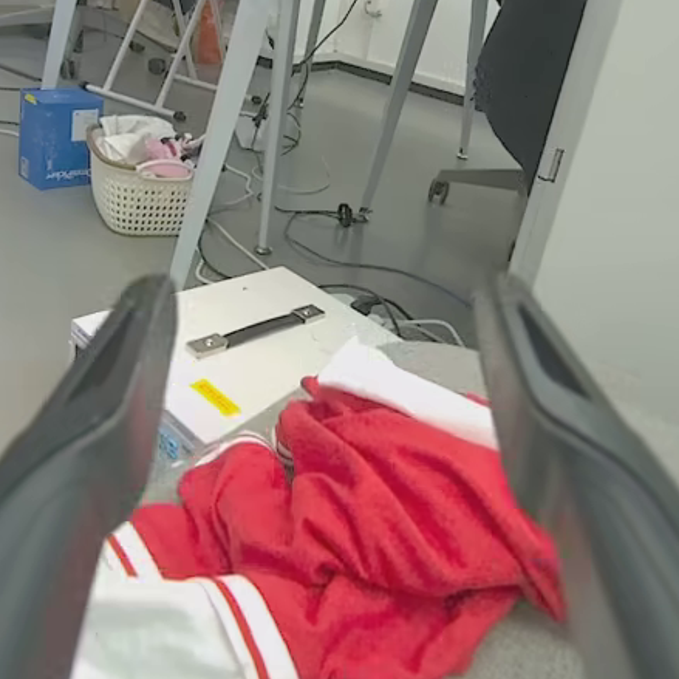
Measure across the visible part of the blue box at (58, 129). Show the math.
True size ≈ 20.9 cm
Endpoints: (53, 187), (62, 88)
Size in pixels = sqrt((62 - 53)^2 + (187 - 88)^2) = 99 px
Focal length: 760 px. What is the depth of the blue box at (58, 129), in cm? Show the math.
Depth = focal length * true size / size in pixels = 760 * 20.9 / 99 = 160.4 cm
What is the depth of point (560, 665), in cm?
29.6
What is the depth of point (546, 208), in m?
0.743
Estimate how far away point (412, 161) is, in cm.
227.9
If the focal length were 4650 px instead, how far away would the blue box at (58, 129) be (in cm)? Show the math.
Depth = focal length * true size / size in pixels = 4650 * 20.9 / 99 = 981.7 cm
